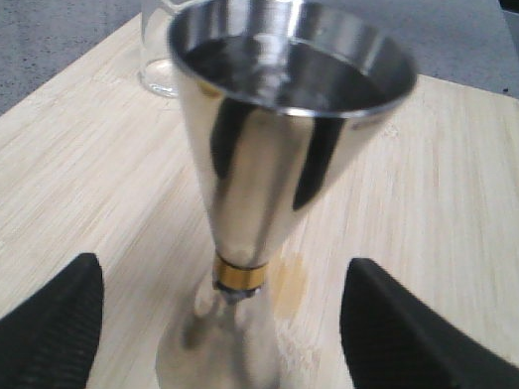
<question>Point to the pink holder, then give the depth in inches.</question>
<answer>The camera can't see the pink holder from here.</answer>
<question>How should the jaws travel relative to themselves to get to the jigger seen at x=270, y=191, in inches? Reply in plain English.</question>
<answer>0.3 in right, 1.2 in up and 0.5 in back in the gripper frame.</answer>
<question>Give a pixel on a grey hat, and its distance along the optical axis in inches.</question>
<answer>No grey hat in view, so I can't say.</answer>
